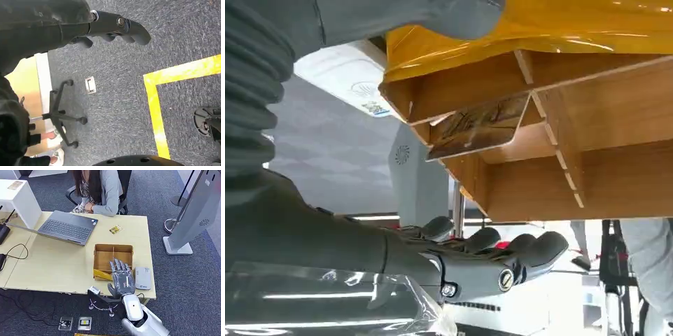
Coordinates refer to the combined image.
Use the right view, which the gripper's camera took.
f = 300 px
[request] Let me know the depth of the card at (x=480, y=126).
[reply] 6.6 inches
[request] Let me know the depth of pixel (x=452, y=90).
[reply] 8.3 inches
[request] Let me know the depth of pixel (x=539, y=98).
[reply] 6.9 inches
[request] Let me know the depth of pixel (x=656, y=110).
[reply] 8.1 inches
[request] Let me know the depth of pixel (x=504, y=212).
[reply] 11.4 inches
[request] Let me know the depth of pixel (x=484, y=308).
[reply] 188.8 inches
